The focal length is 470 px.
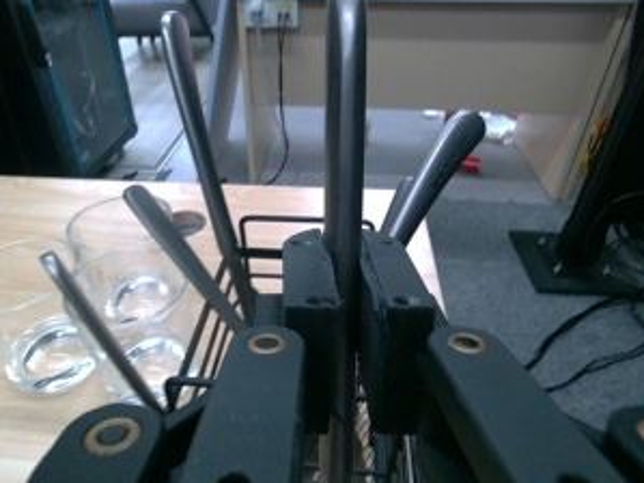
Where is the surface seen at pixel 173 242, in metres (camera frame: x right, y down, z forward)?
(-0.061, 0.000, 0.189)

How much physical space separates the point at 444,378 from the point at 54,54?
1.80 meters

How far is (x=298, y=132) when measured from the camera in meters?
2.28

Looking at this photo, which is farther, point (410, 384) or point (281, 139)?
point (281, 139)

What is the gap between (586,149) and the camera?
1702 mm

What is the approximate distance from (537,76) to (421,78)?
14.81 inches

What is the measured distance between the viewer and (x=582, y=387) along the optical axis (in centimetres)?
113.4

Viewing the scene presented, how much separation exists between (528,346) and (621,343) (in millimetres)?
244

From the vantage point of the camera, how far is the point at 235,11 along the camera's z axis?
1530mm

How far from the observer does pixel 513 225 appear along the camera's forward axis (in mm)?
1672

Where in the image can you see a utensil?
(345, 113)

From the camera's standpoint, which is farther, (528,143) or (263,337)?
(528,143)

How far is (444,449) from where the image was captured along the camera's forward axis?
7.2cm

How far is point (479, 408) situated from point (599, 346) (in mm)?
1389

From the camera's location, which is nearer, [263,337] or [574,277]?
[263,337]

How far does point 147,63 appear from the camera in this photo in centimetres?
323.3

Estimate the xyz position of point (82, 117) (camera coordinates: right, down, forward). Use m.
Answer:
(-0.894, -0.463, 1.700)

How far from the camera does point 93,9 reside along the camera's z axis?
1.69m
